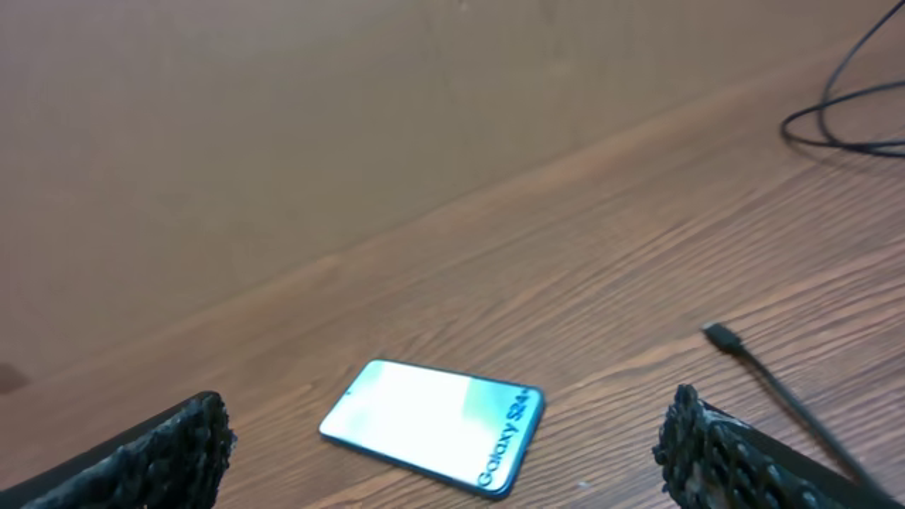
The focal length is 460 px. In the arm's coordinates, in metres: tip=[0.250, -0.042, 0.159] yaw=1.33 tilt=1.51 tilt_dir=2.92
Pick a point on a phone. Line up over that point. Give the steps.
Phone: at (441, 422)
Going straight down, the gripper lands: below the image
Error right in the image ≈ -0.061 m
Error up in the image ≈ 0.144 m
Image right, in the arm's axes = (cos(yaw), sin(yaw)) = (cos(1.33), sin(1.33)) = (0.238, 0.971)
Image up, in the arm's axes = (-sin(yaw), cos(yaw)) = (-0.971, 0.238)
Move = error right × image right + error up × image up = -0.061 × (0.238, 0.971) + 0.144 × (-0.971, 0.238) = (-0.154, -0.025) m
New position = tip + move = (0.250, -0.042) + (-0.154, -0.025) = (0.096, -0.067) m
Length of the move = √((-0.154)² + (-0.025)²) = 0.156 m
Lined up already (within 0.02 m)? 0.156 ≥ 0.02, so no
